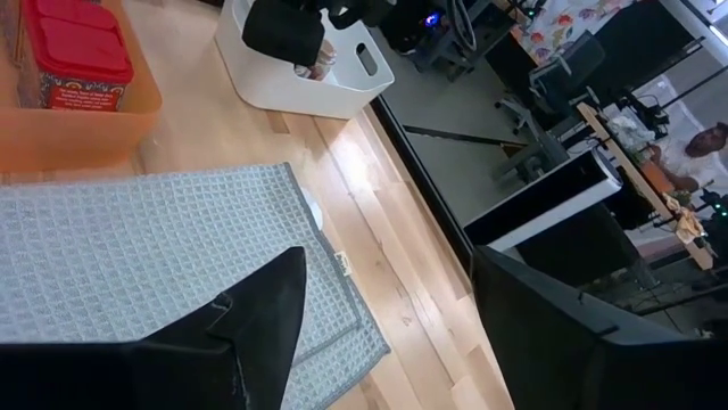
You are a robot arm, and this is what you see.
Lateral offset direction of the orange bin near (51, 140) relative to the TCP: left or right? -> Left.
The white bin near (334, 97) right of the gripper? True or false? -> false
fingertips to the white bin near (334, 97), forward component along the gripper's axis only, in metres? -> About 0.37 m along the axis.
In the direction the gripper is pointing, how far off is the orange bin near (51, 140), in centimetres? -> 13 cm ahead.
